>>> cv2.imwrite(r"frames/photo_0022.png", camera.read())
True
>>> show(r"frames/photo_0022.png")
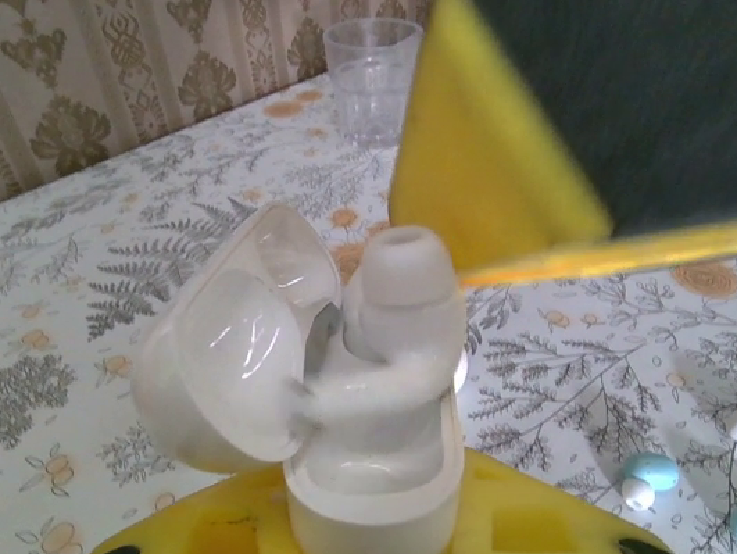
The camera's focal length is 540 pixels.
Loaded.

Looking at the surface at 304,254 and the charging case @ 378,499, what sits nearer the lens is the charging case @ 378,499.
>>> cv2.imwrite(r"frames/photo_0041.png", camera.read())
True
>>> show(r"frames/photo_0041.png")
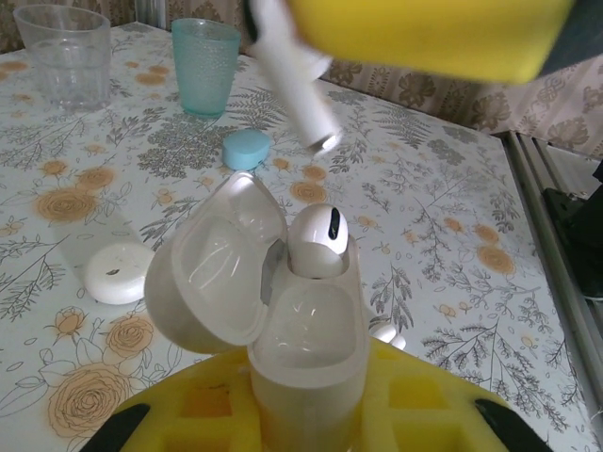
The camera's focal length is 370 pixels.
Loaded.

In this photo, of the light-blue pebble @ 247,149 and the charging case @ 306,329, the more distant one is the light-blue pebble.
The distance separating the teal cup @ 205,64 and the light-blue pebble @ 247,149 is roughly 11.9 centimetres.
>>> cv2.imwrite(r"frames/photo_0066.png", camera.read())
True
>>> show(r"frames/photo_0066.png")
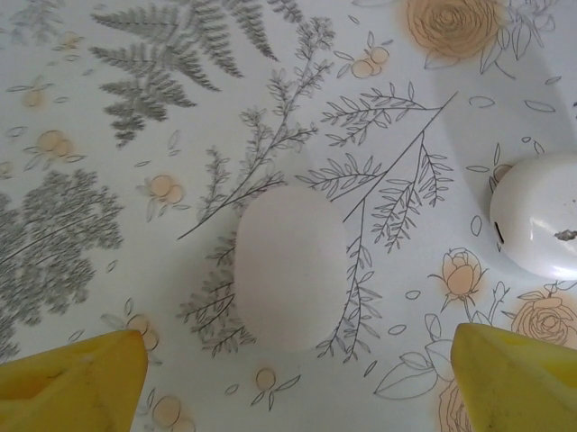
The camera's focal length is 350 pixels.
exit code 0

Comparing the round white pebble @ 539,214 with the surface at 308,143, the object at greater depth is the surface at 308,143.
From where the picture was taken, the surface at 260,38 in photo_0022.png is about 56.7 centimetres away.
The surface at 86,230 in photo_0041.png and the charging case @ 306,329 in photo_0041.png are 28.1 centimetres apart.
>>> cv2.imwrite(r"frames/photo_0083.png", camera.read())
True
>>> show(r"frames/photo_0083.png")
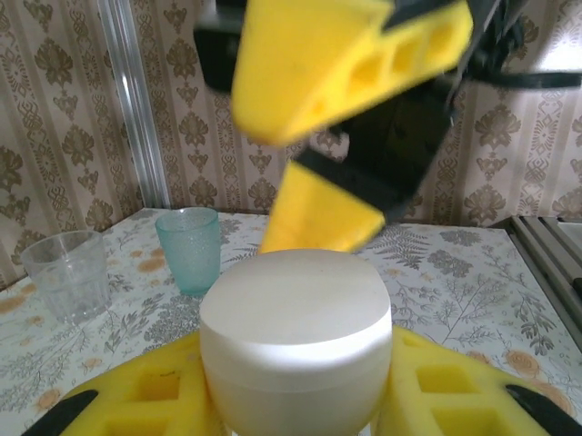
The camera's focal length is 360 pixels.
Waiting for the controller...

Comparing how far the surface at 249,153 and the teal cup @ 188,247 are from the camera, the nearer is the teal cup @ 188,247.
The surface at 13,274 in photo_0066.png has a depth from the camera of 15.6 centimetres.
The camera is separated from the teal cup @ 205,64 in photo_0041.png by 41.1 centimetres.
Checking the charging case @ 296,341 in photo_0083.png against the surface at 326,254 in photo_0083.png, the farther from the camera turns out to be the surface at 326,254 in photo_0083.png.
